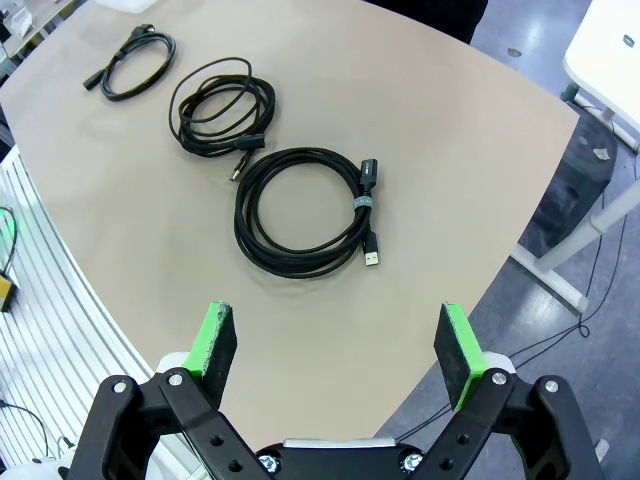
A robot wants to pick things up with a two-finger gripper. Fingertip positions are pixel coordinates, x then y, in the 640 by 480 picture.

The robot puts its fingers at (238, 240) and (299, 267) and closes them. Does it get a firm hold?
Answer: No

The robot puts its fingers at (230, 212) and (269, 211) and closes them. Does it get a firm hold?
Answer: Yes

